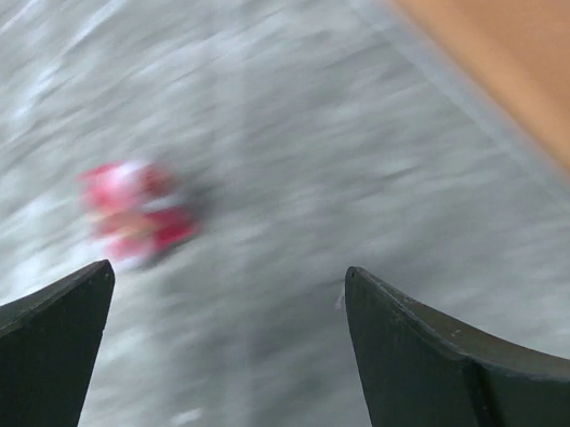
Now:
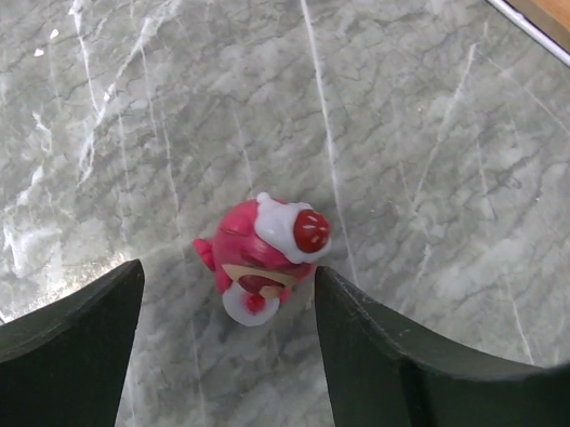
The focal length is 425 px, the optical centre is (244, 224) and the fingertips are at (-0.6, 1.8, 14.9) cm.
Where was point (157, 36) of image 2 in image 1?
[98, 29]
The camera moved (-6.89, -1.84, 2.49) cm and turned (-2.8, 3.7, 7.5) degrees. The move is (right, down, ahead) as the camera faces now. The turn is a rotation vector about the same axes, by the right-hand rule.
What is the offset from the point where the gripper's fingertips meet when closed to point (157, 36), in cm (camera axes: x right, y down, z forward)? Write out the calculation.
Match in image 1: (98, 29)
Lens distortion: small
With the camera's turn undone = (98, 29) rotated by (2.8, -3.7, -7.5) degrees = (36, 21)
Parallax in x = 36 − 157 = -121 px
Pixels from centre = 36 − 244 = -208 px
Depth = (focal length × move right − pixels from centre × move ahead) / parallax = (425 × (-6.89) − (-208) × 2.49) / (-121) = (-2928.25 − (-517.92)) / (-121) = -2410.33 / (-121) = 19.9 cm
Right of the camera = (x − centre x) × depth / focal length = (157 − 244) × 19.9 / 425 = -4.1 cm
Down from the camera = (y − centre y) × depth / focal length = (36 − 224) × 19.9 / 425 = -8.8 cm
Offset = (right, down, depth) − fingertips = (-4.1, -8.8, 19.9) − (-0.6, 1.8, 14.9) = (-3.5, -10.6, 5.0) cm
Would the fingertips close on that exact spot? no
